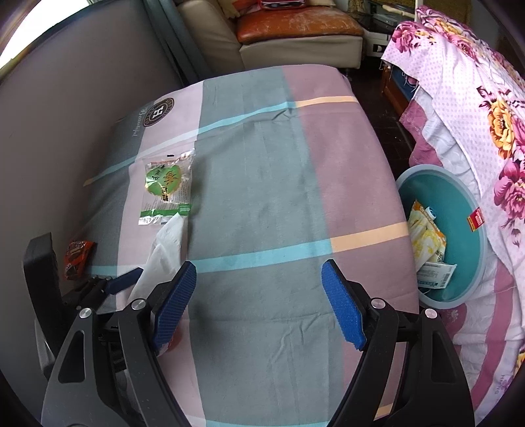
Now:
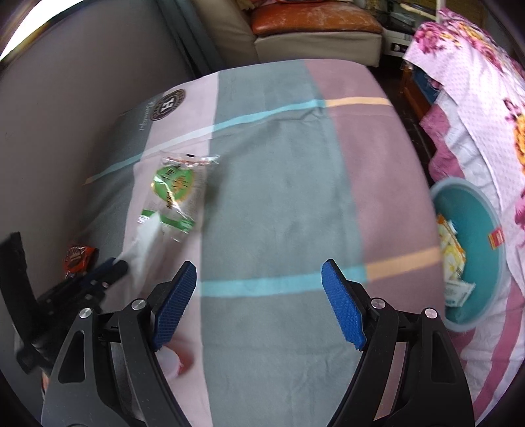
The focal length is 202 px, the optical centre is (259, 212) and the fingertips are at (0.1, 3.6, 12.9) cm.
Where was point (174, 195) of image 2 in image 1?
[167, 188]
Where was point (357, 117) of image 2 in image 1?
[324, 114]
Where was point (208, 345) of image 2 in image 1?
[194, 318]
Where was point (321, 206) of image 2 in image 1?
[289, 191]
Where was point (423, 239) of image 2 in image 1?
[386, 215]
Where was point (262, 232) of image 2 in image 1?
[240, 215]
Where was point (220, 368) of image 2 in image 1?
[206, 340]
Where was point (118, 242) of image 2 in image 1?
[115, 236]
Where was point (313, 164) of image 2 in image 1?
[283, 156]
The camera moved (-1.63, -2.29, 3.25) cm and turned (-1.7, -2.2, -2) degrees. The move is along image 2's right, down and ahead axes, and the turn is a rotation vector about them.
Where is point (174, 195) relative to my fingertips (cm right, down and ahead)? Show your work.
Same point in image 1: (167, 188)
Lens distortion: too large to triangulate
Estimated depth ≈ 19.2 cm
Right of the camera ≈ -8.7 cm
Down from the camera ≈ -1.7 cm
From the fingertips = (right, down, depth) - fingertips = (-8.7, -1.7, 19.2) - (0.1, 3.6, 12.9) = (-8.8, -5.3, 6.3) cm
Between the fingers? no
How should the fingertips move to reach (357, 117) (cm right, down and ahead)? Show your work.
Same point in image 1: (324, 114)
Lens distortion: too large to triangulate
Estimated depth ≈ 20.9 cm
Right of the camera ≈ 12.2 cm
Down from the camera ≈ -11.8 cm
From the fingertips = (right, down, depth) - fingertips = (12.2, -11.8, 20.9) - (0.1, 3.6, 12.9) = (12.1, -15.4, 8.0) cm
Between the fingers? no
